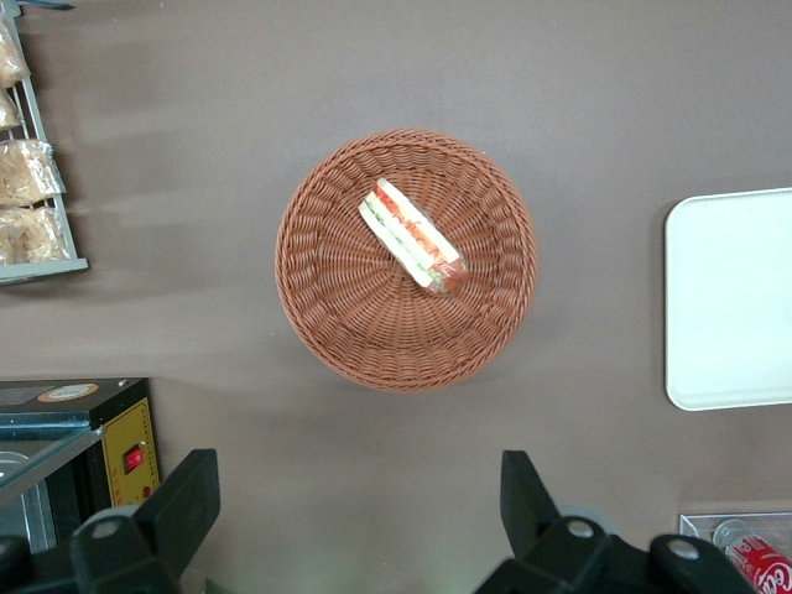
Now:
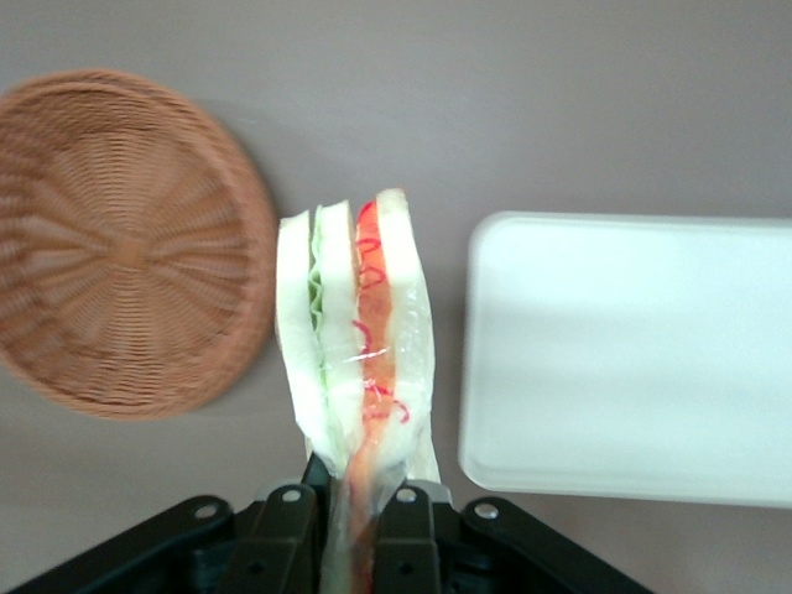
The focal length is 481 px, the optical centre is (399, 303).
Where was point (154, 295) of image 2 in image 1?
[421, 294]
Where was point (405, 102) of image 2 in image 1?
[603, 125]
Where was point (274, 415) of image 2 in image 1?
[513, 378]
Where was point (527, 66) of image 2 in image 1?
[695, 87]
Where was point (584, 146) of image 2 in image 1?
[743, 140]
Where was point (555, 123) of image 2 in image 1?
[719, 126]
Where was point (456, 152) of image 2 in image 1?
[644, 158]
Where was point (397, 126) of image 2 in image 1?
[598, 144]
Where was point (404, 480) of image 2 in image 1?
on the gripper
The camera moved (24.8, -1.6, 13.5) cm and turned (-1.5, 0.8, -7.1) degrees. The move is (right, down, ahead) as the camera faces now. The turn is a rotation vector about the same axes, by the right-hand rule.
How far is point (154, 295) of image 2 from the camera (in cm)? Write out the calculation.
In image 1: (421, 294)
Lens distortion: small
Corrected for the turn = (421, 294) rotated by (1.5, -0.8, 7.1) degrees = (416, 284)
Parallax in x = 416 - 154 = 262 px
Pixels from centre = 416 - 399 = 17 px
Depth = (focal length · move right - pixels from centre · move ahead) / parallax = (481 · 24.8 - 17 · 13.5) / 262 = (11928.8 - 229.5) / 262 = 11699.3 / 262 = 44.7 cm
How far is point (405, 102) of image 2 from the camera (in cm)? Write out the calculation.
In image 1: (603, 125)
Lens distortion: small
Corrected for the turn = (603, 125) rotated by (1.5, -0.8, 7.1) degrees = (618, 138)
Parallax in x = 618 - 405 = 213 px
Pixels from centre = 618 - 399 = 219 px
Depth = (focal length · move right - pixels from centre · move ahead) / parallax = (481 · 24.8 - 219 · 13.5) / 213 = (11928.8 - 2956.5) / 213 = 8972.3 / 213 = 42.1 cm
